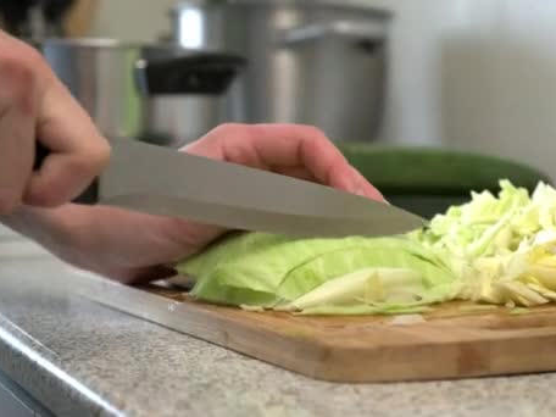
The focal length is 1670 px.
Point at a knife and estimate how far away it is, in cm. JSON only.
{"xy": [232, 196], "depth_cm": 90.4}
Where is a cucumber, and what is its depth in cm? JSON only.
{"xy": [435, 170], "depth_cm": 128.5}
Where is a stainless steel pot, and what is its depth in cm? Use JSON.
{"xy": [144, 85], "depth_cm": 138.4}
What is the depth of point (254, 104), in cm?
158.0
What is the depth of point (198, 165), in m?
0.890
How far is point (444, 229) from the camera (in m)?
1.040
